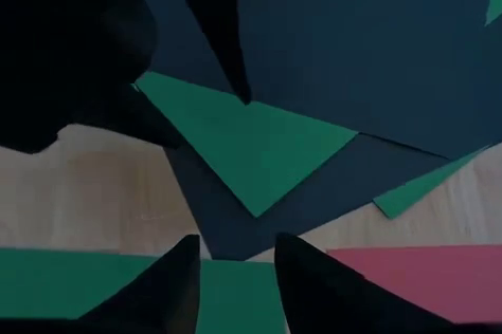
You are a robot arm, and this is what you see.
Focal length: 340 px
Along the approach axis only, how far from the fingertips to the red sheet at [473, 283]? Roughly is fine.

I'd say 0.06 m.

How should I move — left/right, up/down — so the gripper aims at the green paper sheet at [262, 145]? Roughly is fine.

Move the gripper 0.03 m to the right and 0.01 m up.

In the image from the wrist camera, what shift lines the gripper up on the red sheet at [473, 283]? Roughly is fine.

Jog 0.14 m to the right and 0.06 m down.

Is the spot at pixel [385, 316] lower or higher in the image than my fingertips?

The spot at pixel [385, 316] is lower in the image.

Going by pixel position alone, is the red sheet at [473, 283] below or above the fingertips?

In the 2D image, the red sheet at [473, 283] is below the fingertips.

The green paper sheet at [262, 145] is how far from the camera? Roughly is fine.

Roughly 0.22 m from the viewpoint.

